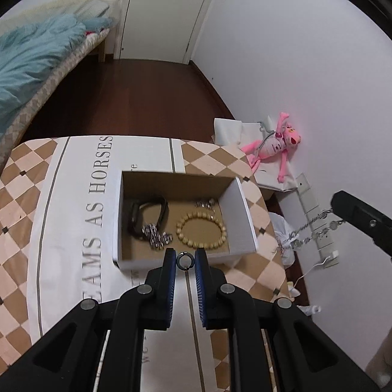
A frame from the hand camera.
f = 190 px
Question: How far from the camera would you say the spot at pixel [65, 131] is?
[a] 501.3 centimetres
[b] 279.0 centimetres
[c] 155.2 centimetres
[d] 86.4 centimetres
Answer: d

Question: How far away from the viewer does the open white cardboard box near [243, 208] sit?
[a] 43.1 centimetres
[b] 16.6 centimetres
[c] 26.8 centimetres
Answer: c

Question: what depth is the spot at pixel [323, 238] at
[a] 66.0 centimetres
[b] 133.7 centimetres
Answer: a

